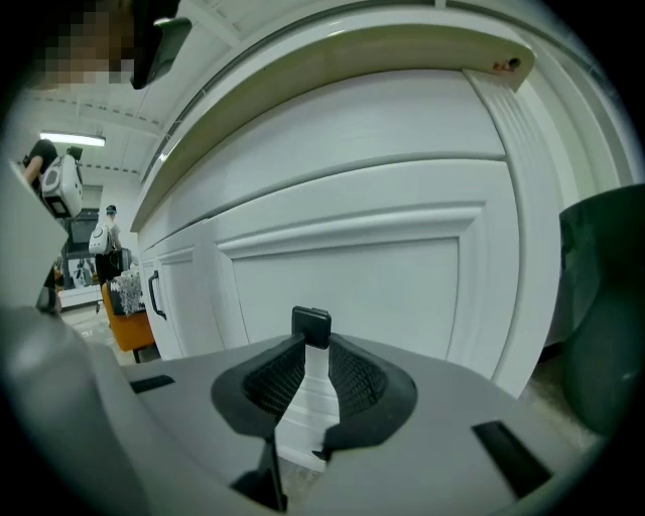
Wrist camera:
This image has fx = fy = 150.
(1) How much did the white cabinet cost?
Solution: I can't tell the cabinet's price from the photo.
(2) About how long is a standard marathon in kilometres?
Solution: About 42 kilometres
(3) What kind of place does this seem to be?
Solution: It is an indoor room with a white ceiling, white cabinetry and people in the background.
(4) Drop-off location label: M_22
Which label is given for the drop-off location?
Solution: M_22
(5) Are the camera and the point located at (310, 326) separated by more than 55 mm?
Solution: yep
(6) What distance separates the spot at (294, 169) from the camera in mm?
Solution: Around 98 mm.
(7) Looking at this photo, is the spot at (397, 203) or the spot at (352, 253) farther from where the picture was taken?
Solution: It would be the spot at (352, 253).
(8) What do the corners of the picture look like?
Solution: Dark, with a round fisheye vignette
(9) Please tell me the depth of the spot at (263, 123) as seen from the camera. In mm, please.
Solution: Somewhere near 102 mm.
